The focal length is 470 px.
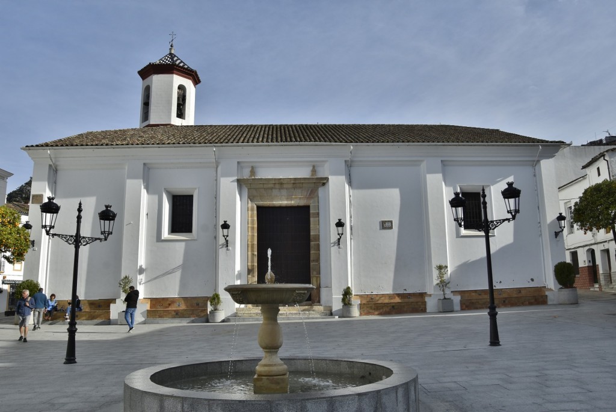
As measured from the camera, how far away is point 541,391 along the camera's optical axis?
19.0 ft

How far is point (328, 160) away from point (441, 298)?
7117mm

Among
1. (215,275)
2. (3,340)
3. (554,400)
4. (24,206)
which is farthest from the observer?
(24,206)

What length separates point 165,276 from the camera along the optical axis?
715 inches

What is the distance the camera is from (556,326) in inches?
467

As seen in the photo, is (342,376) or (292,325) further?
(292,325)

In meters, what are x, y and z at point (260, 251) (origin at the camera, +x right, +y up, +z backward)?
(-1.93, -1.84, -19.02)

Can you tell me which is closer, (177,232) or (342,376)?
(342,376)

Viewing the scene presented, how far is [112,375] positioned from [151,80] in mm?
20172

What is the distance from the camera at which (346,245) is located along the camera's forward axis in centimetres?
1836

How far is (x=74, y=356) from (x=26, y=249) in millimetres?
10859

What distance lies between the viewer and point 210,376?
637 cm

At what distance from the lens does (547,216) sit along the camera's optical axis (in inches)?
767

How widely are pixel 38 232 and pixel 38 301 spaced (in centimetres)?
410

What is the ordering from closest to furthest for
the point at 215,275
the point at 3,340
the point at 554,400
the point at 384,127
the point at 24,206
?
1. the point at 554,400
2. the point at 3,340
3. the point at 215,275
4. the point at 384,127
5. the point at 24,206

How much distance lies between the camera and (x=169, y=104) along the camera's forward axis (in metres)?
24.6

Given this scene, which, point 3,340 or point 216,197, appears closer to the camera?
point 3,340

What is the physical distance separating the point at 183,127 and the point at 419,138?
11496mm

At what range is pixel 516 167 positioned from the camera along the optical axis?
20156 millimetres

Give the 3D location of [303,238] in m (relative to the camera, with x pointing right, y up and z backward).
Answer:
(-0.19, -1.35, -19.31)

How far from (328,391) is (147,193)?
16.1 meters

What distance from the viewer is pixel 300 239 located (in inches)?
760

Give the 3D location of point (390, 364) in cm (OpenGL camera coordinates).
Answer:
(100, -190, -561)
